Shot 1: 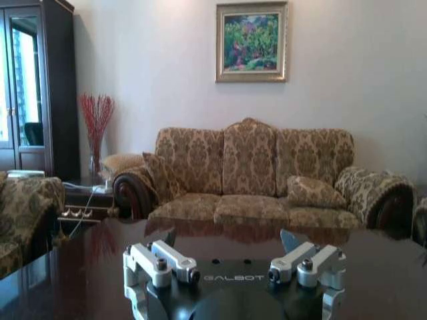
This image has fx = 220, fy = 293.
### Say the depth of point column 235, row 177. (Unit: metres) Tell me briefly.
Approximately 2.27 meters.

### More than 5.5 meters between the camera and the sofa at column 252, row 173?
no

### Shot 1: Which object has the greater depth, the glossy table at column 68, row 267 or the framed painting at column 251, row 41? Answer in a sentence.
That would be the framed painting.

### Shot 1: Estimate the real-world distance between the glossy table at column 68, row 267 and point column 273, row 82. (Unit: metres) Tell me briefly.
Around 2.34 meters.

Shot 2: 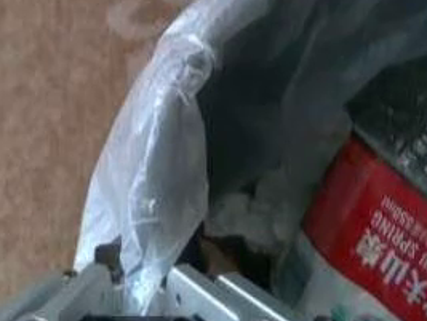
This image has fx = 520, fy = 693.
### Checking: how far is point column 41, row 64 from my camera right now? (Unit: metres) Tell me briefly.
Close to 0.48 meters.

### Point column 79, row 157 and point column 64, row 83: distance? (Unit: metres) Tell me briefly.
Just about 0.06 meters.

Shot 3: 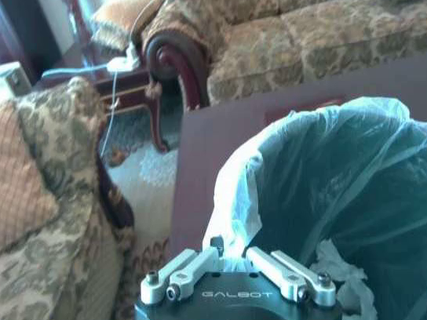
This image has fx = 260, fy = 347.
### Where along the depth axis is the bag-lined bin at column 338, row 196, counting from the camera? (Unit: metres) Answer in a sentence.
It's 0.25 meters away.

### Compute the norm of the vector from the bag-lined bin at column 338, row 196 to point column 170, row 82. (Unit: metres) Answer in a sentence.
I get 1.41 meters.

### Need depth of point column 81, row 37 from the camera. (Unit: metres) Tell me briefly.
Depth: 2.07 meters.

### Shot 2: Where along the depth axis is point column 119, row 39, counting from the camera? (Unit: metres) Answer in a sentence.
That's 0.50 meters.

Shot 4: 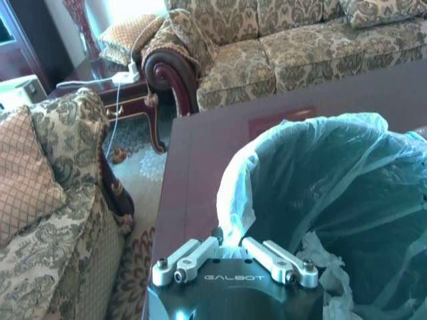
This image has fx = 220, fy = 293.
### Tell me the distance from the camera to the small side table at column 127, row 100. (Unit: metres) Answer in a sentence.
That's 1.62 meters.

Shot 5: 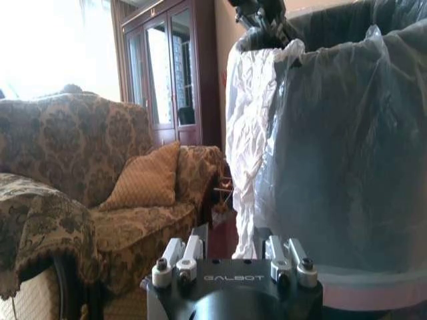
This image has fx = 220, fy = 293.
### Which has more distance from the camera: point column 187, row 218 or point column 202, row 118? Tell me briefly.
Probably point column 202, row 118.

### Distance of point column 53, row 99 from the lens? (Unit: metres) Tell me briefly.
Around 1.26 meters.

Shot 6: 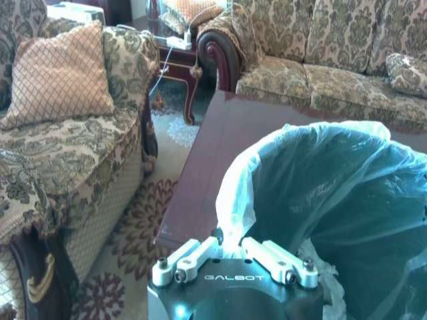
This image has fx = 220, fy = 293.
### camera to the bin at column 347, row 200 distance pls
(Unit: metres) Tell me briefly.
About 0.26 meters from the camera.

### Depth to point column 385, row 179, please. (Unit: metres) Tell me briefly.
Close to 0.23 meters.

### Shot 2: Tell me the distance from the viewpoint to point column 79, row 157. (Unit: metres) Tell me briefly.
Close to 0.47 meters.

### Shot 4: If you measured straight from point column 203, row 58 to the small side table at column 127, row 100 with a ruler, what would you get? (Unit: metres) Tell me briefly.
About 0.61 meters apart.

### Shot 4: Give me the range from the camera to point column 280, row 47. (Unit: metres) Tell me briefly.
Roughly 1.59 meters from the viewpoint.

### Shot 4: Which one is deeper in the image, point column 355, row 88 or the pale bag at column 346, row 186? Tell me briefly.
Point column 355, row 88, by depth.

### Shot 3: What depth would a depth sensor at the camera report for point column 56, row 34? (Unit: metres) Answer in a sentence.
I'd say 2.30 meters.

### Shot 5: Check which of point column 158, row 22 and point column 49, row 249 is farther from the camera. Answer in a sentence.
My answer is point column 158, row 22.

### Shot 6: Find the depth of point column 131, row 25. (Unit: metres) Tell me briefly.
Depth: 2.12 meters.

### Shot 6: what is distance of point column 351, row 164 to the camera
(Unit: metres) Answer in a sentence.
Its depth is about 0.24 meters.

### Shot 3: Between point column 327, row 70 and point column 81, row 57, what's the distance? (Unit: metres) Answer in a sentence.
That's roughly 1.72 meters.

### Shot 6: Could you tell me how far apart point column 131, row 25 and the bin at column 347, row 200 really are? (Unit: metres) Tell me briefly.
Estimated: 2.35 meters.

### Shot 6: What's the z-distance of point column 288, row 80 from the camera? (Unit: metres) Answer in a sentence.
I'd say 1.62 meters.

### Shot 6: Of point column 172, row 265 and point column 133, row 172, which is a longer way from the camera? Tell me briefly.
Point column 133, row 172, by depth.

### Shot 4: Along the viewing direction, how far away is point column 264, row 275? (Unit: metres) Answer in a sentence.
That's 0.13 meters.

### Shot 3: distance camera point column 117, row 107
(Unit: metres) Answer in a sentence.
It's about 1.68 meters away.

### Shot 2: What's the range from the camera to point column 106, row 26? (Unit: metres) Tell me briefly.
Estimated at 0.50 meters.

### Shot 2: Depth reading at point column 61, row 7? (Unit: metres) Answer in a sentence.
I'd estimate 0.50 meters.

